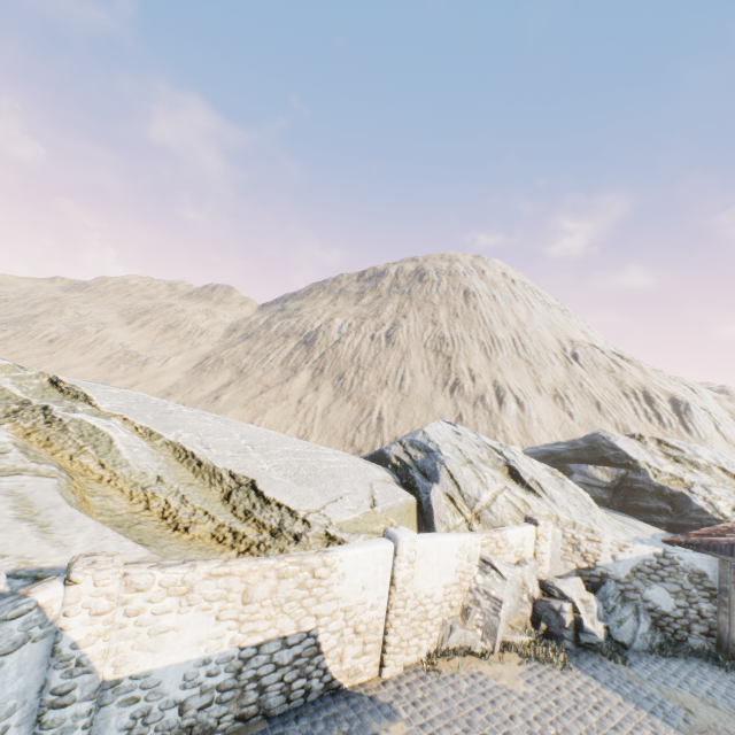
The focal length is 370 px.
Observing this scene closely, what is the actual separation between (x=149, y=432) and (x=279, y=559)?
6.81 m

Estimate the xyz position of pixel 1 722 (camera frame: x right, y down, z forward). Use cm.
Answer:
(-475, 462, 478)

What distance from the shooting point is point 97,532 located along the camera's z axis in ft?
25.3

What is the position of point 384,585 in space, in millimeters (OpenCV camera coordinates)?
(401, 5246, 8859)

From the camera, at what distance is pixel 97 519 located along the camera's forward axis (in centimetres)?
882

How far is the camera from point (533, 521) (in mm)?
12836

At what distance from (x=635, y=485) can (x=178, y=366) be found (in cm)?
6074

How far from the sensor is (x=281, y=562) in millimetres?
7426

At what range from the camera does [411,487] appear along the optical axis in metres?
14.9

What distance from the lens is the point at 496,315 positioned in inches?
2625

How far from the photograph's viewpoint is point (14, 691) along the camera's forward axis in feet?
16.0

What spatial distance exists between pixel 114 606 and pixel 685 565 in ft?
52.6

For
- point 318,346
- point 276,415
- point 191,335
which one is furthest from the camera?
point 191,335

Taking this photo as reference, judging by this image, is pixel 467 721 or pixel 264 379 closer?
pixel 467 721

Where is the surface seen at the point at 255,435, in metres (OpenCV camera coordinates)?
(-4.18, 2.55, 13.70)

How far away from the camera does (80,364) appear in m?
56.3

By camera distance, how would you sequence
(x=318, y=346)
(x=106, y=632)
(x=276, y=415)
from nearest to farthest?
(x=106, y=632), (x=276, y=415), (x=318, y=346)

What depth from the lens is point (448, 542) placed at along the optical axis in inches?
402

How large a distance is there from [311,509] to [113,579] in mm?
5958

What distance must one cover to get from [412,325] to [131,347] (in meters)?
49.5

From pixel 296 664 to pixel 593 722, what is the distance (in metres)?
6.78

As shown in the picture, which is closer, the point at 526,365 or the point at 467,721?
the point at 467,721

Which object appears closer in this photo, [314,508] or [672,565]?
[314,508]
